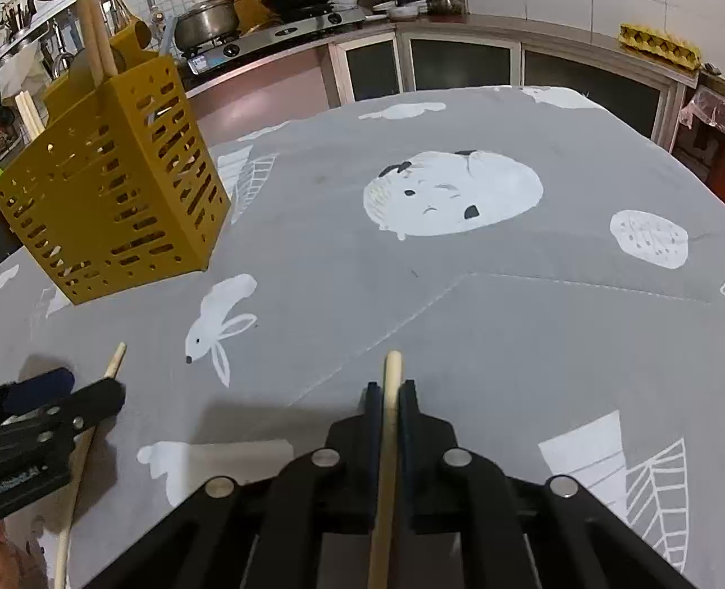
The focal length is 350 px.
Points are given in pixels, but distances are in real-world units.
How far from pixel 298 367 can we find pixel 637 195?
235mm

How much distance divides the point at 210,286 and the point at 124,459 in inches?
4.20

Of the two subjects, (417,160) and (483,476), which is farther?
(417,160)

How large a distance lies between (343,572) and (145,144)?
207 millimetres

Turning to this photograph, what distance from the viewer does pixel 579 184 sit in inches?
7.36

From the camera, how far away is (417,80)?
122.2cm

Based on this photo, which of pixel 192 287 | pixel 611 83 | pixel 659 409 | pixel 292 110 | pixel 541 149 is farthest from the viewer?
pixel 292 110

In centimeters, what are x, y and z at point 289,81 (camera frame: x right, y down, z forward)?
(-26.9, -74.5, 103.2)

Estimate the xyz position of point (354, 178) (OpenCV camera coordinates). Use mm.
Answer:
(-6, -78, 224)

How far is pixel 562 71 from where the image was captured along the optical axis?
2.468 ft

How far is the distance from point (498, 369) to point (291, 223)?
0.475 feet

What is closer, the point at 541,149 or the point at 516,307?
the point at 516,307

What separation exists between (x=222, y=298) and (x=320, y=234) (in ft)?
0.213

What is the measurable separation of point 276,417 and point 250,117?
1.158 metres

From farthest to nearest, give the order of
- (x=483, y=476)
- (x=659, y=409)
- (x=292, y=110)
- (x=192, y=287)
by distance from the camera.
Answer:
1. (x=292, y=110)
2. (x=192, y=287)
3. (x=659, y=409)
4. (x=483, y=476)

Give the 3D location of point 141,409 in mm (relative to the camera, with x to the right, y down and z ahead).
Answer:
(-111, 56, 139)

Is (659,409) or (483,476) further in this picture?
(659,409)

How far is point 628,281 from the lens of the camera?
13.3 cm

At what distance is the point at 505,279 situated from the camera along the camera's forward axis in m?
0.149

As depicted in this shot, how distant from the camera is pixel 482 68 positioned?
958mm

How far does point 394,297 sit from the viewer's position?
6.08 inches

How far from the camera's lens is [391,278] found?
16.1 cm

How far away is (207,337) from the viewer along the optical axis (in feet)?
0.527
